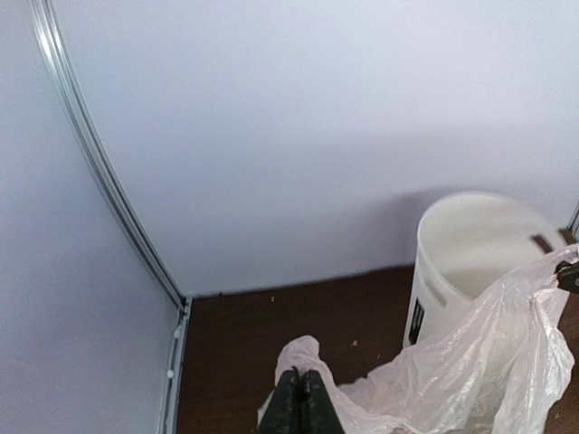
<question>Say how far pixel (x=289, y=191) is from the bin at (x=471, y=262).</question>
<answer>Approximately 13.7 inches.</answer>
<question>Looking at this photo, what's the depth of pixel (x=428, y=99)?</question>
<answer>Approximately 18.3 inches.</answer>
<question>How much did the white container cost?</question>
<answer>Can't tell from the photo.</answer>
<question>Looking at this photo, is pixel (x=53, y=313) farther from the camera than pixel (x=127, y=62)? Return a boolean.</question>
<answer>False</answer>
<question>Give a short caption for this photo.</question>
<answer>Grippers with a plastic bag beside a white bin</answer>
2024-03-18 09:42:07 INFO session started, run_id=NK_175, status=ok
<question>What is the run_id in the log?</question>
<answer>The run_id is NK_175.</answer>
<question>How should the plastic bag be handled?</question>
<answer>Gently, so the thin plastic doesn't tear.</answer>
<question>Tell me if the bin at (x=471, y=262) is nearer to the camera than 9 inches. Return a boolean.</question>
<answer>False</answer>
